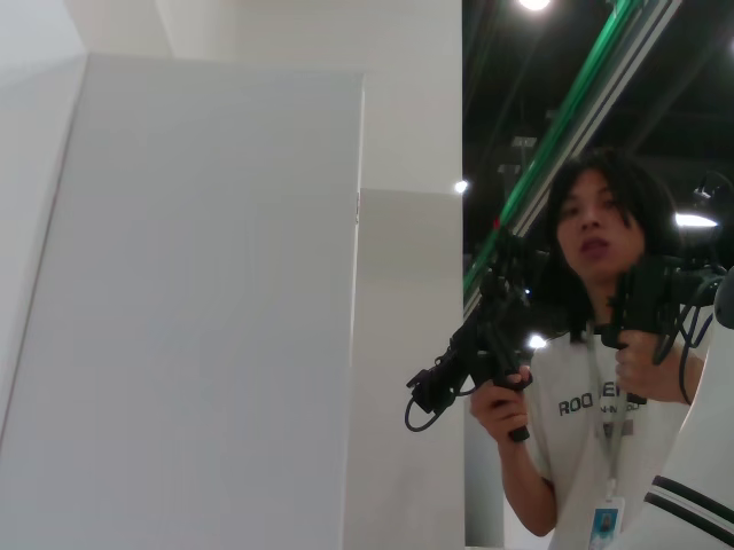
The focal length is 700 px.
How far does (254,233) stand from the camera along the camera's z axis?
905mm

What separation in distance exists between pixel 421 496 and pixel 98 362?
3.685 ft

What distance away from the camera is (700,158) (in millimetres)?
4447

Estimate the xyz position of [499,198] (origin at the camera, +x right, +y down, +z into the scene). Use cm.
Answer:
(111.7, -63.7, 556.9)

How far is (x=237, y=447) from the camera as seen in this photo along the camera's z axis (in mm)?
814

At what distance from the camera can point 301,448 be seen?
0.821 meters

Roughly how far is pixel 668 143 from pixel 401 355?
3.210 m

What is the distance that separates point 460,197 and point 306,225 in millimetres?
1193

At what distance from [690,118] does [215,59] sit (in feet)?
10.320

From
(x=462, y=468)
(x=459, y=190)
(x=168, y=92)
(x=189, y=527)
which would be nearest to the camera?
(x=189, y=527)

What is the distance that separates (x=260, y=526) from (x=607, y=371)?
589mm

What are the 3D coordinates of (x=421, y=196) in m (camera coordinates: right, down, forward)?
(0.182, -0.241, 2.040)

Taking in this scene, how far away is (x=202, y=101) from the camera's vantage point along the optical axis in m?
0.962

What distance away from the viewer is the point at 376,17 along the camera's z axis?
7.397 feet

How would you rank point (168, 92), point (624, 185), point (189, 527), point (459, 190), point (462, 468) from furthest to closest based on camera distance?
point (459, 190) > point (462, 468) > point (624, 185) > point (168, 92) > point (189, 527)

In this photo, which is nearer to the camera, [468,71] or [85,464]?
[85,464]

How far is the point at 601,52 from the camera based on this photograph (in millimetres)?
3017

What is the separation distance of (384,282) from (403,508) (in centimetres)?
59.7

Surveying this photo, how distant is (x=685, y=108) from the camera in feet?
13.147

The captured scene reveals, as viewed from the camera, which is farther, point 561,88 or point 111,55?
point 561,88

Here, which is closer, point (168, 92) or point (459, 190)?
point (168, 92)

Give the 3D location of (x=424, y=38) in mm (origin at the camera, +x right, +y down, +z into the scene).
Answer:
(209, -765, 2232)

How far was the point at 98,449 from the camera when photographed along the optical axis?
79.9 centimetres
